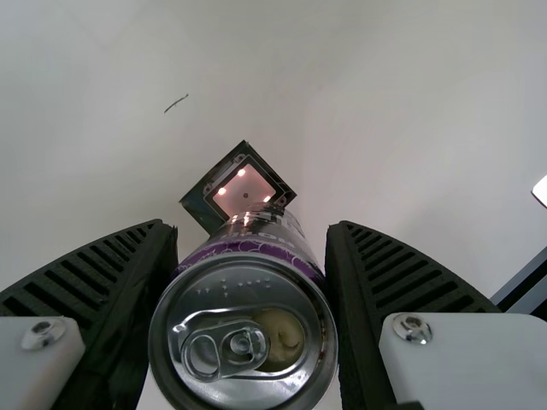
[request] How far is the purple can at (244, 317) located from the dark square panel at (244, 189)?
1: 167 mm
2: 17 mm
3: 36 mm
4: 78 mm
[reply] 1
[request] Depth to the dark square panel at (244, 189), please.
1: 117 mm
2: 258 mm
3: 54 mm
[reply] 2
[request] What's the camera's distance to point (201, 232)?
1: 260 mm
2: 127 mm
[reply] 1
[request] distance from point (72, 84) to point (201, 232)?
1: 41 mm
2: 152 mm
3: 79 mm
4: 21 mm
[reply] 2
